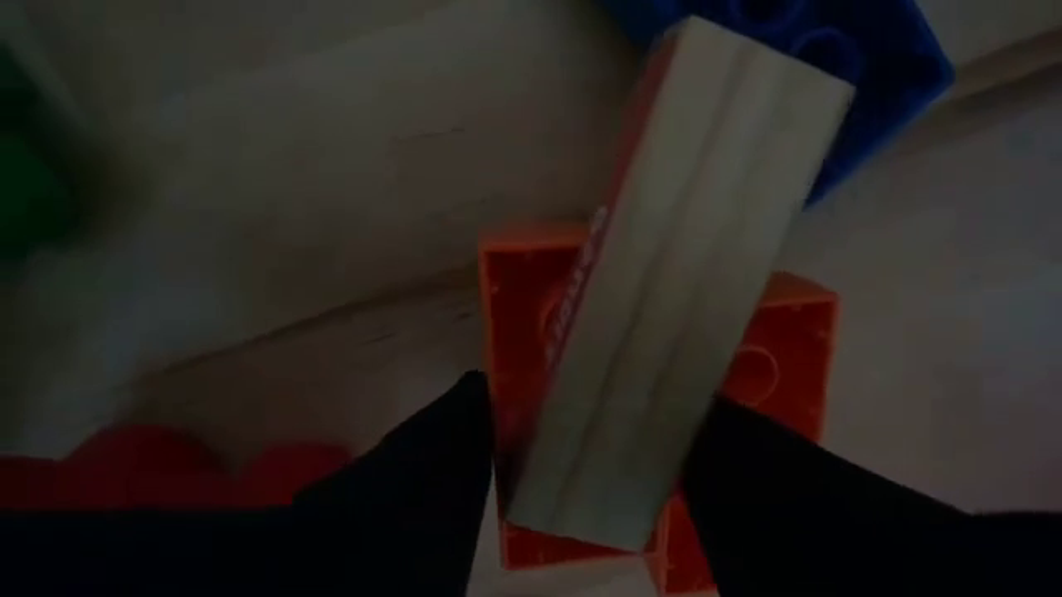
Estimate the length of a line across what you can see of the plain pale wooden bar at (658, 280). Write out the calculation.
True span: about 7.5 cm
Edges: (545, 531), (765, 46)
Apparent span = sqrt((765 - 545)^2 + (531 - 46)^2) = 533 px
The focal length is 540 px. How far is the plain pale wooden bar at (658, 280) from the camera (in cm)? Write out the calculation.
Distance from the camera = focal length * true span / apparent span = 540 * 7.5 / 533 = 7.6 cm
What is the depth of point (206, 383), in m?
0.116
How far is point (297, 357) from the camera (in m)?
0.116
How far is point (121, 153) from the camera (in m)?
0.100
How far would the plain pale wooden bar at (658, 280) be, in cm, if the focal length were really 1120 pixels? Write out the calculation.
Distance from the camera = focal length * true span / apparent span = 1120 * 7.5 / 533 = 15.8 cm
